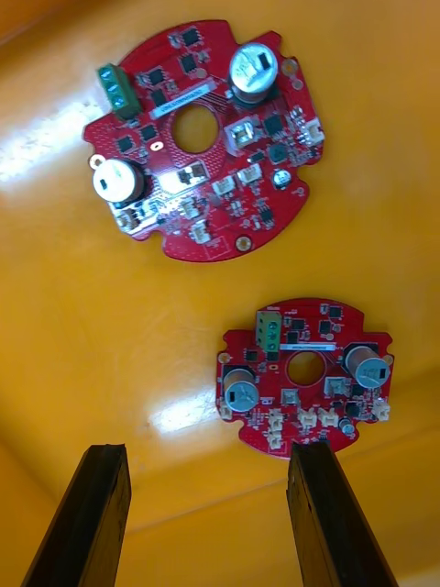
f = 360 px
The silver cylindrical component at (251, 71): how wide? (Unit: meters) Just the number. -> 0.016
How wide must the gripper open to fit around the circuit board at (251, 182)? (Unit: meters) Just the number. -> 0.088
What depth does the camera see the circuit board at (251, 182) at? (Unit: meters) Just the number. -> 0.143
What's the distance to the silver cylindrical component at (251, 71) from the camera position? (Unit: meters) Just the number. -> 0.121
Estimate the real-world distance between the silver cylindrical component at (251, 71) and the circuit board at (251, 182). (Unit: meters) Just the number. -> 0.038
